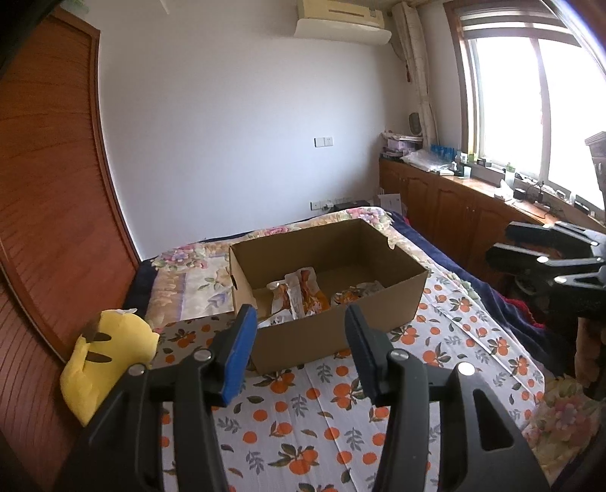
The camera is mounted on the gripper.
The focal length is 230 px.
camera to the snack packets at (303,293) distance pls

The snack packets at (303,293) lies at roughly 461 millimeters from the camera.

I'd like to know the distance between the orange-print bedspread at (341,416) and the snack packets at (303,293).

The snack packets at (303,293) lies at a distance from the orange-print bedspread at (341,416) of about 255 millimeters.

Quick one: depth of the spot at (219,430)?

The distance from the camera to the spot at (219,430) is 239 millimeters.

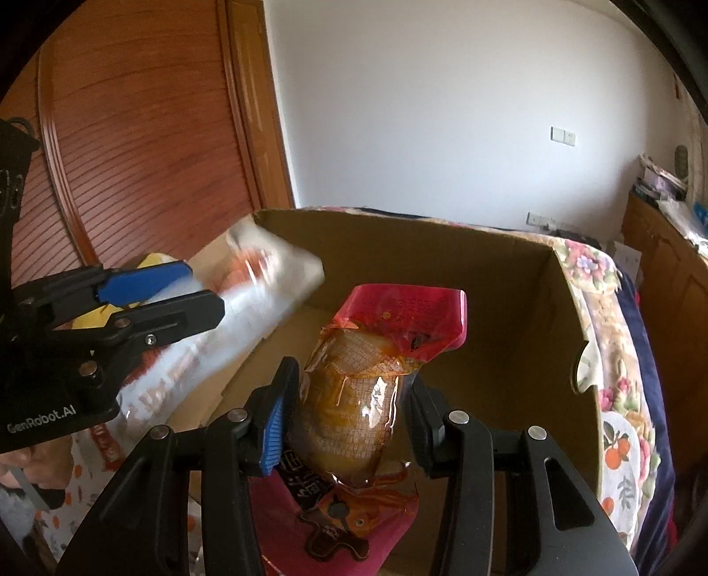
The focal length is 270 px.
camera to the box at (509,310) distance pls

The box at (509,310) lies at roughly 218 millimeters from the camera.

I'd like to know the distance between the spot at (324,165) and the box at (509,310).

The box at (509,310) lies at a distance from the spot at (324,165) of about 1897 millimeters.

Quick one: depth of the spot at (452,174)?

The distance from the camera to the spot at (452,174) is 1506 millimeters.

